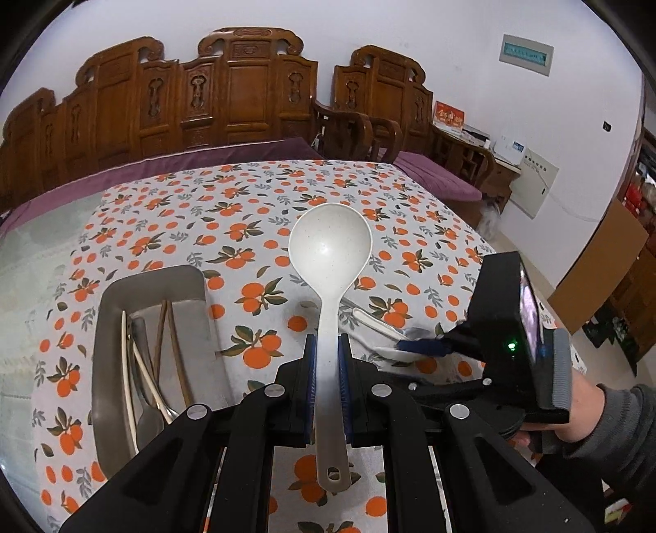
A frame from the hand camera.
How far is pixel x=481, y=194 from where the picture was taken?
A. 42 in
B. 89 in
A
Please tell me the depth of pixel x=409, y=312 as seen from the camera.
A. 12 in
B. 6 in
A
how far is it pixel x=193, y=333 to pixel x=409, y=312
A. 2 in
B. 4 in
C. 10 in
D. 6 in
C
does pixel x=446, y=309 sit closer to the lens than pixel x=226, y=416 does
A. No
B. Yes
A
